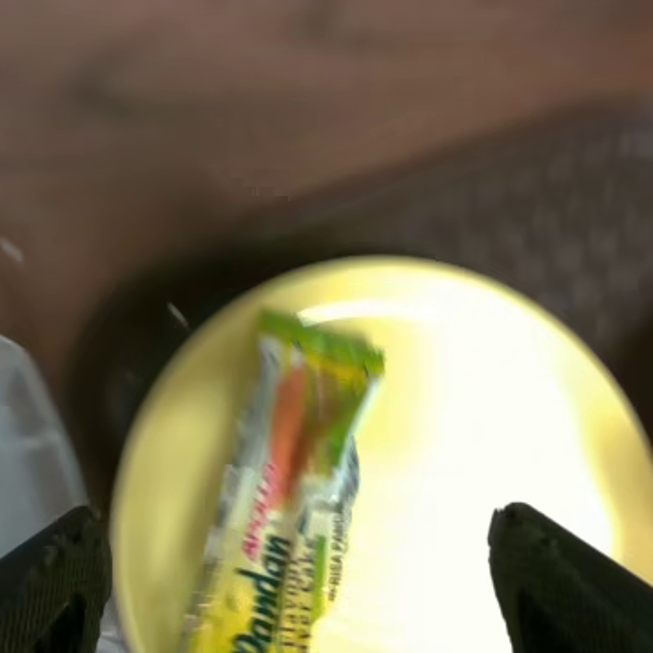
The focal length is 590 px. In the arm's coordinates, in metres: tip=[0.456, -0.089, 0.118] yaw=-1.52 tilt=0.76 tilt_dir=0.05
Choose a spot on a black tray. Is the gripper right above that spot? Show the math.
Black tray: at (610, 207)
Where the gripper would land: (289, 523)
Gap right in the picture ≈ 0.137 m
Gap up in the picture ≈ 0.131 m
Picture right, in the arm's axes = (cos(yaw), sin(yaw)) = (cos(-1.52), sin(-1.52)) = (0.051, -0.999)
Picture up, in the arm's axes = (-sin(yaw), cos(yaw)) = (0.999, 0.051)
Move = gap right · picture right + gap up · picture up = 0.137 · (0.051, -0.999) + 0.131 · (0.999, 0.051) = (0.138, -0.130) m
New position = tip + move = (0.456, -0.089) + (0.138, -0.130) = (0.594, -0.219) m
Distance to move = √(0.138² + (-0.130)²) = 0.190 m
Lined up (within 0.02 m)? 0.190 ≥ 0.02, so no
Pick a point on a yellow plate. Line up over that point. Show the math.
Yellow plate: at (501, 423)
Where the gripper would land: (289, 523)
Gap right in the picture ≈ 0.080 m
Gap up in the picture ≈ 0.037 m
Picture right, in the arm's axes = (cos(yaw), sin(yaw)) = (cos(-1.52), sin(-1.52)) = (0.051, -0.999)
Picture up, in the arm's axes = (-sin(yaw), cos(yaw)) = (0.999, 0.051)
Move = gap right · picture right + gap up · picture up = 0.080 · (0.051, -0.999) + 0.037 · (0.999, 0.051) = (0.041, -0.078) m
New position = tip + move = (0.456, -0.089) + (0.041, -0.078) = (0.497, -0.167) m
Distance to move = √(0.041² + (-0.078)²) = 0.088 m
Lined up already (within 0.02 m)? 0.088 ≥ 0.02, so no
